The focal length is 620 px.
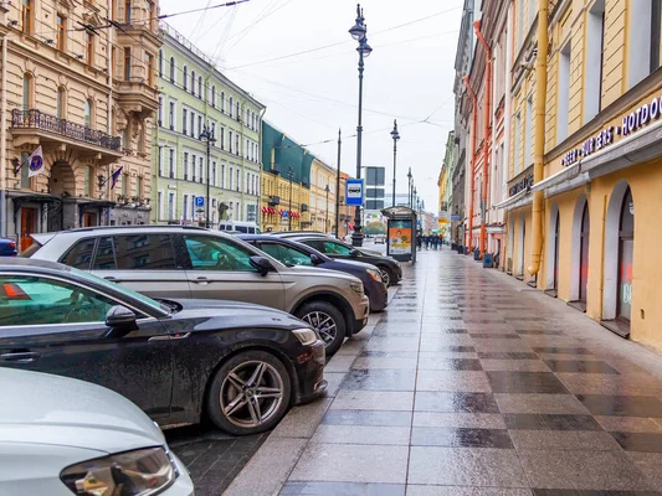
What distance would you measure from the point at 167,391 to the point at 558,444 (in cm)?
294

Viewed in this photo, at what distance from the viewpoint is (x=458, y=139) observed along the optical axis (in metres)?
66.2

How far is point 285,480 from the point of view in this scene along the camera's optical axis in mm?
4011

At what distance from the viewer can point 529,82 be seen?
18.7m

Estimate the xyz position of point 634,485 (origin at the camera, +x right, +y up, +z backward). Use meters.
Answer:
(1.90, -1.49, -3.86)

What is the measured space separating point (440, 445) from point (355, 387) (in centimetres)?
183

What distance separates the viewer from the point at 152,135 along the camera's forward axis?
1745 inches

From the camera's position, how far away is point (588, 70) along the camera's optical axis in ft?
39.5

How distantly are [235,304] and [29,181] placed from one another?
28159mm

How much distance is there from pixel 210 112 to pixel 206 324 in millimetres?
51370

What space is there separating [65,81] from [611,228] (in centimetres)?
3010

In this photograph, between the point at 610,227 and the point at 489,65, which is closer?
the point at 610,227

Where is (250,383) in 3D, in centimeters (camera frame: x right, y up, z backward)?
(-65, -110, -500)

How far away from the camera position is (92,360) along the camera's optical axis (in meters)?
4.36

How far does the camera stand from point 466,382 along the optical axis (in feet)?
21.3

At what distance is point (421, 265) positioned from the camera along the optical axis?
1138 inches

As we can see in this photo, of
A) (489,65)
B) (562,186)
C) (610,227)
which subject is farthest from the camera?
(489,65)

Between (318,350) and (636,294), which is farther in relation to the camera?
(636,294)

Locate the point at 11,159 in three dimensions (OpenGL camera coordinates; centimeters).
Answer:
(-1439, 400, -2808)

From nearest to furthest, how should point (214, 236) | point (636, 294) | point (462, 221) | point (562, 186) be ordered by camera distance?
point (214, 236) → point (636, 294) → point (562, 186) → point (462, 221)

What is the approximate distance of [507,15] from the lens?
82.4ft

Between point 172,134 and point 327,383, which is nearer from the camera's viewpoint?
point 327,383

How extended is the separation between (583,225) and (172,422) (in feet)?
35.7
